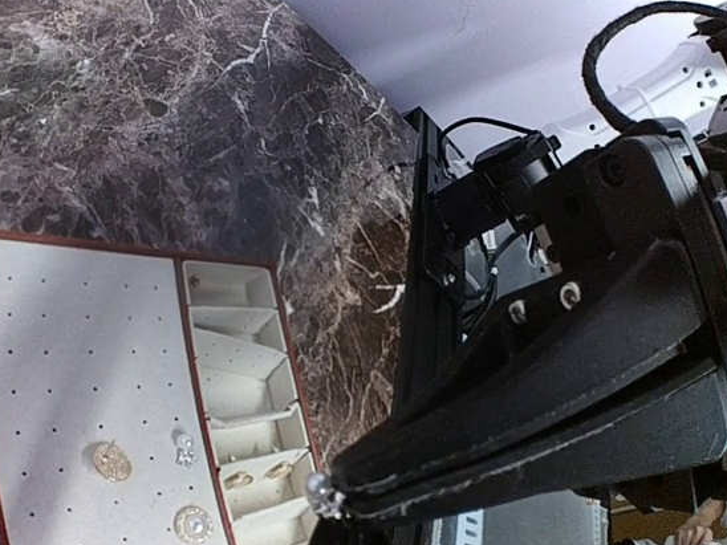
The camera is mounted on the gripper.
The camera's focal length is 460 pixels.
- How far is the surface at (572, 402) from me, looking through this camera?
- About 7.2 cm
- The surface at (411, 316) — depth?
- About 37.4 cm
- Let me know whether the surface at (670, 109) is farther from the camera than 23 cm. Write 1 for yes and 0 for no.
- 1
